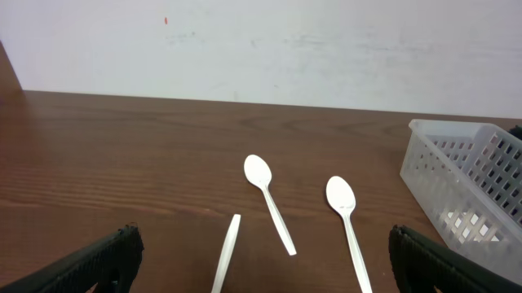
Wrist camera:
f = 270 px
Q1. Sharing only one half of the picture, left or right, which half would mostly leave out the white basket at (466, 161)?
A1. left

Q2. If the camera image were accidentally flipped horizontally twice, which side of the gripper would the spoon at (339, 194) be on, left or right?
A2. right

